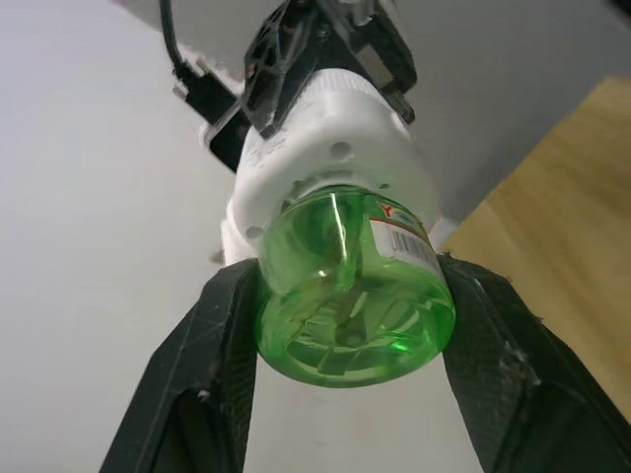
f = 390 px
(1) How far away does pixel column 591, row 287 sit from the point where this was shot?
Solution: 34.6 centimeters.
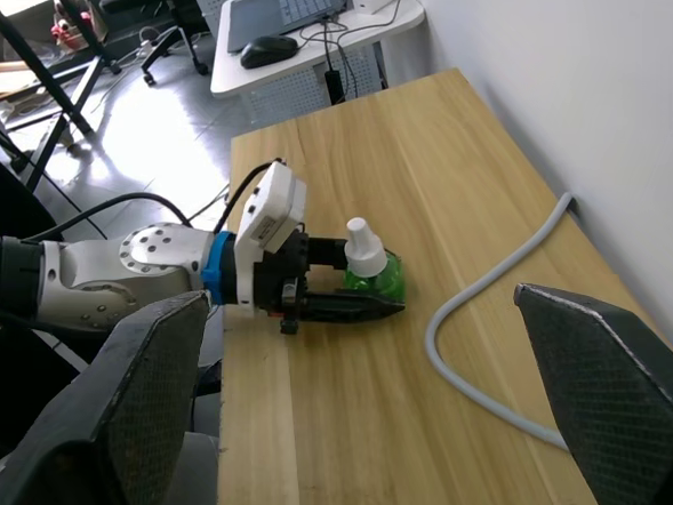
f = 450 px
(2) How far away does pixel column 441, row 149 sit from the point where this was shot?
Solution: 47.2 centimeters.
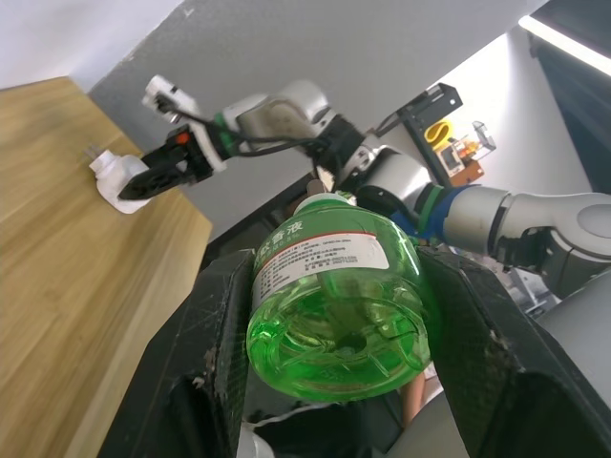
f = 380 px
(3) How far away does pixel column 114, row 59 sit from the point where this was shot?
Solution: 61.2 centimeters.
